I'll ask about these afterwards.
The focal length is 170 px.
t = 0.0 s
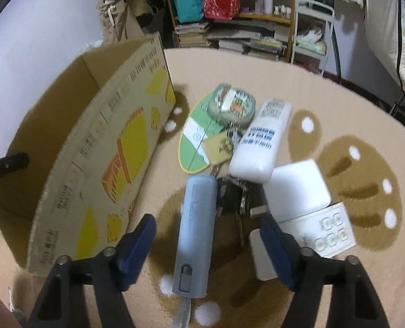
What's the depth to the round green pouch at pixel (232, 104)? ~19.7 cm.
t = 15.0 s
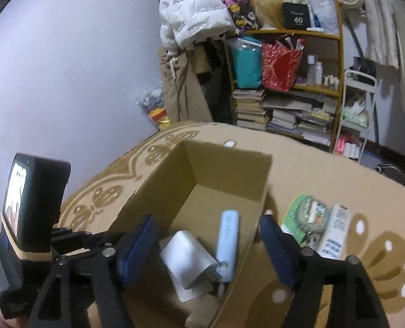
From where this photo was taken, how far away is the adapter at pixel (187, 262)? ~19.0 cm.
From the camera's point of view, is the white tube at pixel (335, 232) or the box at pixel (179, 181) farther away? The box.
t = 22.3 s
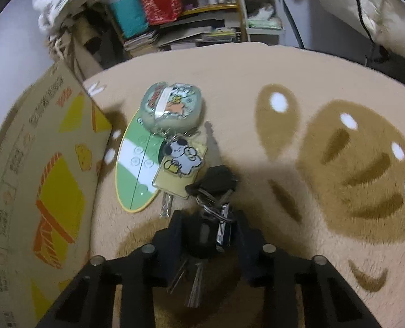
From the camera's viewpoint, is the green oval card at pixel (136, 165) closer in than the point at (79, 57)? Yep.
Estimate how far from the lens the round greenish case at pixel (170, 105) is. ~15.1 cm.
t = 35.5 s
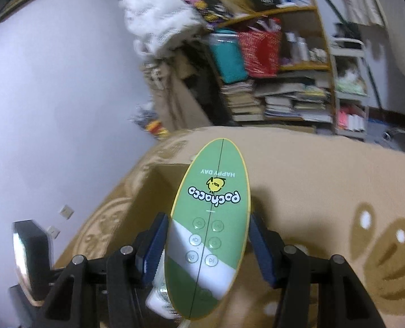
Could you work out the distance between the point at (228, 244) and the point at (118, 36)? ~152.6 cm.
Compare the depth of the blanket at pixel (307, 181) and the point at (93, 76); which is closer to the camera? The blanket at pixel (307, 181).
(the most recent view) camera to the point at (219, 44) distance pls ~76.8 cm.
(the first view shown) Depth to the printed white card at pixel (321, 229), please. ~12.7 cm.
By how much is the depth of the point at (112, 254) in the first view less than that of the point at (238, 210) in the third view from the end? 21.8 cm.
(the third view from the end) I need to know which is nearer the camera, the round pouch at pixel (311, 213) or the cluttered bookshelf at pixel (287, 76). The round pouch.
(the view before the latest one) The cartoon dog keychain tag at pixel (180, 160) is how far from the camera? ~13.8 cm.
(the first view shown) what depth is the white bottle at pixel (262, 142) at ~15.8 cm.
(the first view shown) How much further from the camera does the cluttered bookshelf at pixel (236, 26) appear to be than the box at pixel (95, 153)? ~66.0 cm.
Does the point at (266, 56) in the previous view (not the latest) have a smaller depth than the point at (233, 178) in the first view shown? Nope.
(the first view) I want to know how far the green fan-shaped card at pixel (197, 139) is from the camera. ~20.0 cm.
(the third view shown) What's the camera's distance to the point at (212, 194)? ~12.8 cm.
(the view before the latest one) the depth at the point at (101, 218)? ~14.0 cm.
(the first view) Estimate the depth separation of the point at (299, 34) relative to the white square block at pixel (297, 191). ~47.7 cm.
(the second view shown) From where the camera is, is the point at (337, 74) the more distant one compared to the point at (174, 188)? Yep.
